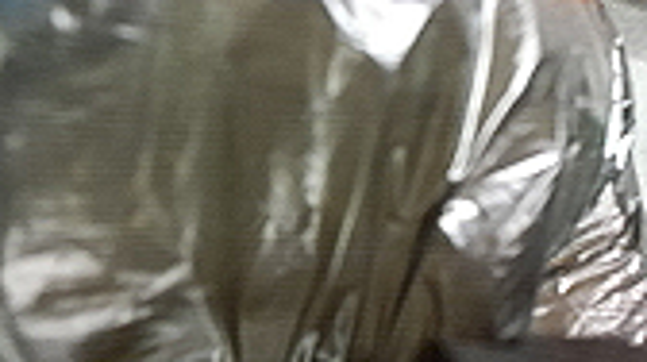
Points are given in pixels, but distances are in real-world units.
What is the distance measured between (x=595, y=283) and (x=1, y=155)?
0.668 feet

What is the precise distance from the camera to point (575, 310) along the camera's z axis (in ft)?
0.463

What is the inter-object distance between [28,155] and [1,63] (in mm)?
24

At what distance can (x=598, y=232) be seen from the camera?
145mm

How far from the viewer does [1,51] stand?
0.268 feet

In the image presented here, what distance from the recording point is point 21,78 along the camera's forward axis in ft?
0.256

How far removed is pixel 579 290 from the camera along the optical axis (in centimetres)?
14.2

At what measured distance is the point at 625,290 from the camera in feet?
0.489

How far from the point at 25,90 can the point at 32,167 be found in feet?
0.057

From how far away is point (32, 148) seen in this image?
7.9 cm

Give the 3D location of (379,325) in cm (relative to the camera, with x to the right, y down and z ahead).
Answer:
(2.1, 5.4, 13.1)

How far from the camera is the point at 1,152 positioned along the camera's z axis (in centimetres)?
8.0

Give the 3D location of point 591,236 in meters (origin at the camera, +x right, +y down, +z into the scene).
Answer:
(0.111, 0.023, 0.144)
